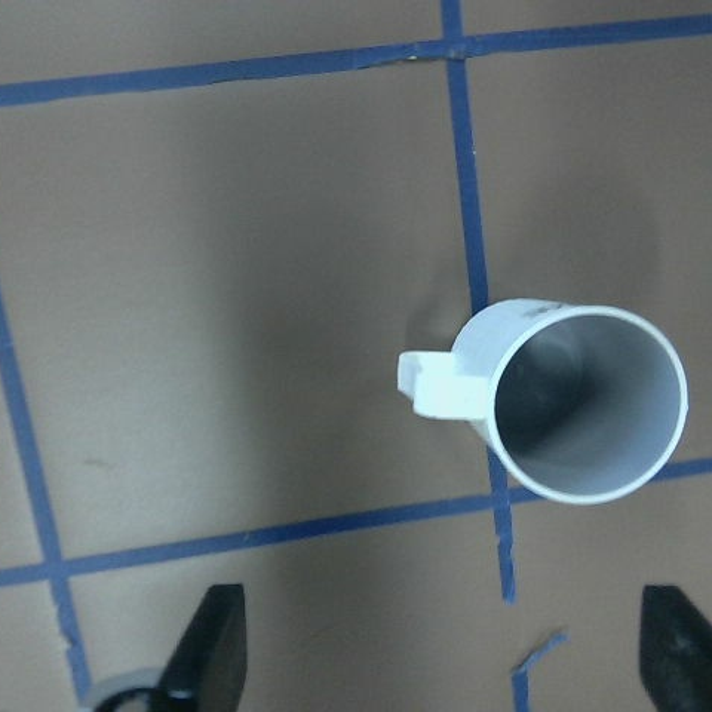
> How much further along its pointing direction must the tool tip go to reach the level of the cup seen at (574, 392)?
22cm
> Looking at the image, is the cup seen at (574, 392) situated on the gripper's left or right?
right
